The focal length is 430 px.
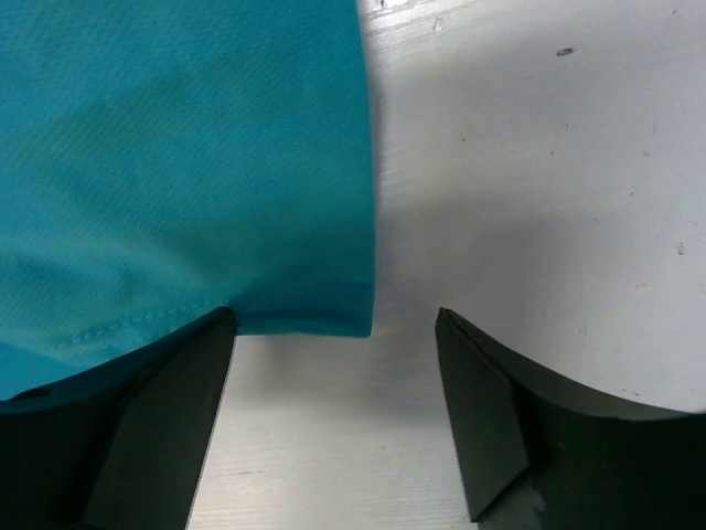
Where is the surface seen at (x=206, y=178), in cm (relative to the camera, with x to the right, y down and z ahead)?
(-4.4, -2.8, 12.9)

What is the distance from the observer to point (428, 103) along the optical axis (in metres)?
0.125

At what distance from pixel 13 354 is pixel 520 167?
0.187 m

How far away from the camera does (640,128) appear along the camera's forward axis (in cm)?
12.2

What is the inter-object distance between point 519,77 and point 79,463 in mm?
133

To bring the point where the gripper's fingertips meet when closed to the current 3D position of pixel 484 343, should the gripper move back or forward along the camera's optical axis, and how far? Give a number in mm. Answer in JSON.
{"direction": "back", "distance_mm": 40}

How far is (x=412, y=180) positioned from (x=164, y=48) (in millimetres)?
78

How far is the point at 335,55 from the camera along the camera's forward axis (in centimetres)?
11.7

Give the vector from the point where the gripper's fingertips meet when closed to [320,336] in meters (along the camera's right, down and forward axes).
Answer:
(-0.006, 0.008, 0.015)

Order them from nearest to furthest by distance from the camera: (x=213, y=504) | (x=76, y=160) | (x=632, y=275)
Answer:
(x=76, y=160)
(x=632, y=275)
(x=213, y=504)

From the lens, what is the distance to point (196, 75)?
0.116 metres

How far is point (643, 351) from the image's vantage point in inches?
6.08

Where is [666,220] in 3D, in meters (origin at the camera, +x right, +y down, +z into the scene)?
(0.098, -0.016, 0.133)

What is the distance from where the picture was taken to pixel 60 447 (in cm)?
6.1

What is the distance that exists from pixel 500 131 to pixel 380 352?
3.48 inches

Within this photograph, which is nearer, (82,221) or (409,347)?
(82,221)

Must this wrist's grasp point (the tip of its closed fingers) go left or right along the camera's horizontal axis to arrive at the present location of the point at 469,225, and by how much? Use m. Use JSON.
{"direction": "right", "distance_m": 0.044}

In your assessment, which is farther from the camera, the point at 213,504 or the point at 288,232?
the point at 213,504

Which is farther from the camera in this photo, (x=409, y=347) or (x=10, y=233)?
(x=409, y=347)

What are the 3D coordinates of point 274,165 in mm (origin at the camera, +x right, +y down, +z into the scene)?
(-24, -32, 129)

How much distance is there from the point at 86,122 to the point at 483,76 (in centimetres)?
11.1

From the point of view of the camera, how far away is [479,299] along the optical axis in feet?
0.497

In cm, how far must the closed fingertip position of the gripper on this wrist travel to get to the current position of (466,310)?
4.7

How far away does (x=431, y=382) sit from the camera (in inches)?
6.67

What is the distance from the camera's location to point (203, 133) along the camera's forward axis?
0.123 meters

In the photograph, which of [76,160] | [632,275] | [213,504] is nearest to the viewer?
[76,160]
